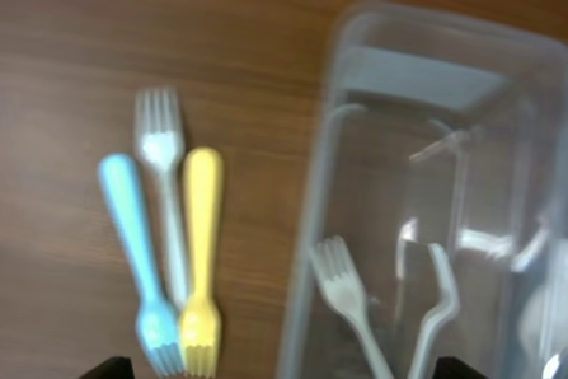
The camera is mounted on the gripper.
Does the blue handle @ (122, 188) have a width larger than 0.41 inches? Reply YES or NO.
YES
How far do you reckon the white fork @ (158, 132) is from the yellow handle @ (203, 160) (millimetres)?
38 millimetres
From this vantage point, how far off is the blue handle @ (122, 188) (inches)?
11.2 inches
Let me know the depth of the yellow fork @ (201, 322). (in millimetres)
284 millimetres
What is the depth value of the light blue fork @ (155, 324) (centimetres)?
28.4 centimetres
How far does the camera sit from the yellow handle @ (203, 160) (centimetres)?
28.8 centimetres
